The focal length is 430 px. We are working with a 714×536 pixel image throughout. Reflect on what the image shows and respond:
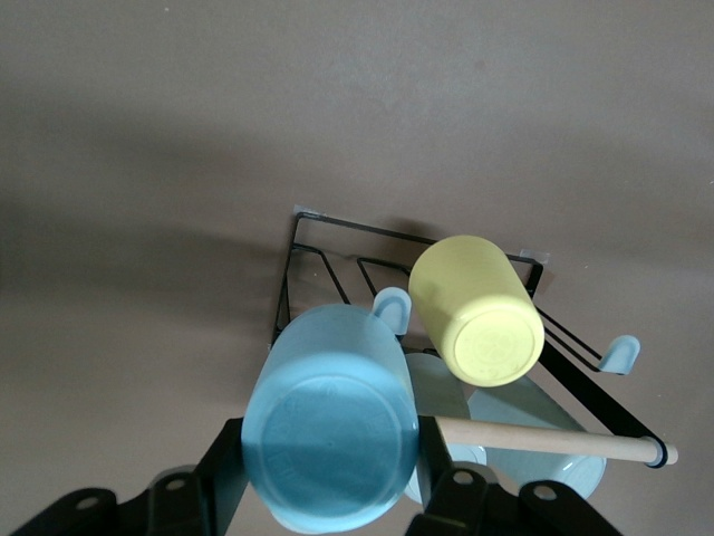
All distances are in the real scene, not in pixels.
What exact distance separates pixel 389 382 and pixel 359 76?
0.849 ft

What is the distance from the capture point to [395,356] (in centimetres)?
15.9

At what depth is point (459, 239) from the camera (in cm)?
28.2

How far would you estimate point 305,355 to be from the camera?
0.460 feet

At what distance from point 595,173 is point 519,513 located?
0.36 metres

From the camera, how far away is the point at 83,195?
32.0 centimetres

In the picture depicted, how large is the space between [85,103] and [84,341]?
19.1cm

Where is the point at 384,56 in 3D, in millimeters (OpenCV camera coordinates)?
(18, -161, 320)

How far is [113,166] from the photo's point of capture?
0.32m

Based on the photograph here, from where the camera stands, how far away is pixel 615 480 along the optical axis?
1.817 ft

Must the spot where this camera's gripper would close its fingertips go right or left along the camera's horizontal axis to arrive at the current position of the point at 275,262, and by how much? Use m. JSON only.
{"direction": "left", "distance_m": 0.062}

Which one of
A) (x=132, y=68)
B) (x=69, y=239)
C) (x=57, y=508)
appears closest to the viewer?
(x=57, y=508)

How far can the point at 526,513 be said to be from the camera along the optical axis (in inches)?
4.02

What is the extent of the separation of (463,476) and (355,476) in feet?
0.13

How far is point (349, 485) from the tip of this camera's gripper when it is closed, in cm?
2.8

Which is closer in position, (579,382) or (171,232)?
(579,382)

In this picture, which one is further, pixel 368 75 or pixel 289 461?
pixel 368 75

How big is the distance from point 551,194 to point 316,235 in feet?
0.70

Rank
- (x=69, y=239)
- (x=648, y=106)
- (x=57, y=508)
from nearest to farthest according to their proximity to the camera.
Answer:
1. (x=57, y=508)
2. (x=69, y=239)
3. (x=648, y=106)

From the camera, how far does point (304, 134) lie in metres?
0.33

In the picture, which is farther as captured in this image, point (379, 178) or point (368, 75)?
point (379, 178)

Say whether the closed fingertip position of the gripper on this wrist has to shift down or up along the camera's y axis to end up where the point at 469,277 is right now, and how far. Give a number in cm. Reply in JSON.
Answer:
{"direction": "up", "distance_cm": 6.0}

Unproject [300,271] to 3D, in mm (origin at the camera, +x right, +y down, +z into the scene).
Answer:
(-51, -1, 371)

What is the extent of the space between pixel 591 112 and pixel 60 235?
1.444 ft

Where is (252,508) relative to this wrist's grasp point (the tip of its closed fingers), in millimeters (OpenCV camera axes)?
(-106, 191, 298)

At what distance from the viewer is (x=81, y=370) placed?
370 millimetres

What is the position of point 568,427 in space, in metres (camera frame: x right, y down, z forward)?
(0.138, 0.102, 0.285)
